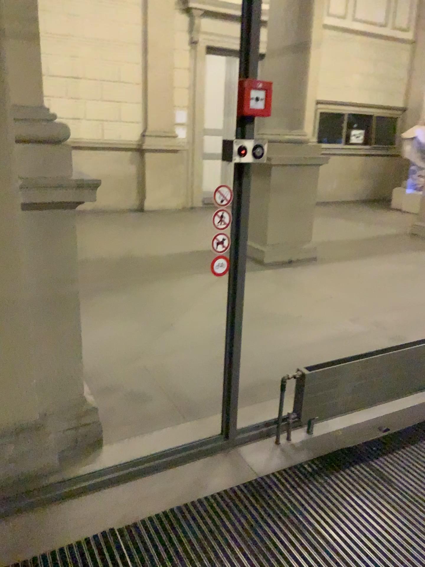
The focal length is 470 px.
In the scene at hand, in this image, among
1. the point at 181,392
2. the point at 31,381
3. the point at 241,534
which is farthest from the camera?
the point at 181,392

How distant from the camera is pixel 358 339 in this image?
12.2 ft

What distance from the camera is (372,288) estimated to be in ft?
16.4

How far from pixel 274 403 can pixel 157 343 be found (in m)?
1.12

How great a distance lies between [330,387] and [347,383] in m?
0.12

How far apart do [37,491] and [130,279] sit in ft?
10.2

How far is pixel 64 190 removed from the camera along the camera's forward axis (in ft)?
6.48

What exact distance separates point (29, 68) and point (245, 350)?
229 centimetres

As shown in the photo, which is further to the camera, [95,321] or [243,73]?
[95,321]

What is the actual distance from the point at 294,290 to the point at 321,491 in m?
2.96

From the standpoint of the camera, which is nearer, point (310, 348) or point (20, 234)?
point (20, 234)

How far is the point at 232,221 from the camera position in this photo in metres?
2.08

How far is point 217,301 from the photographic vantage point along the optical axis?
14.7 feet

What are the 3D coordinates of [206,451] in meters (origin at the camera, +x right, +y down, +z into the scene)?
(-0.03, 0.86, 2.32)

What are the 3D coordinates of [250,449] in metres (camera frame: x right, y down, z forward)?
(0.19, 0.87, 2.37)

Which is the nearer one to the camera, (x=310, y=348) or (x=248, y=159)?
(x=248, y=159)

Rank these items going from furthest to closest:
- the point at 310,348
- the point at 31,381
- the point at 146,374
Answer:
1. the point at 310,348
2. the point at 146,374
3. the point at 31,381

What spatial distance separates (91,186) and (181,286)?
2.90 meters

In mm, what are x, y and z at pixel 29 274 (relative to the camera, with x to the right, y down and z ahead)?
(-777, -11, 1996)

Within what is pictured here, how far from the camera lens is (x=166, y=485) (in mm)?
2113

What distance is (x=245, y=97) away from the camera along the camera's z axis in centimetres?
189

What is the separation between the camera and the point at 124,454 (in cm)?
229

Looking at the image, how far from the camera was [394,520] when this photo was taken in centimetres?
196
